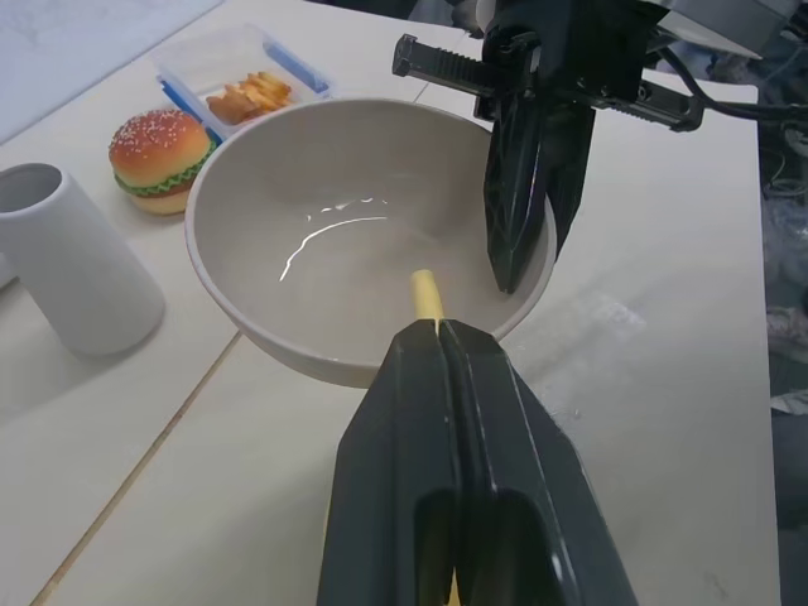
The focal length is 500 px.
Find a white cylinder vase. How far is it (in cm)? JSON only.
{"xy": [63, 259], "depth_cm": 28.6}
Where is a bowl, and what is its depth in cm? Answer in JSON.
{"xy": [368, 232], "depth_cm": 21.0}
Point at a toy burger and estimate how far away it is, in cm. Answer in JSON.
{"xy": [158, 158], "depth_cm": 38.5}
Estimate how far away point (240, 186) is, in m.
0.174
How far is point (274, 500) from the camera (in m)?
0.282
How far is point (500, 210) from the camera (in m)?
0.166
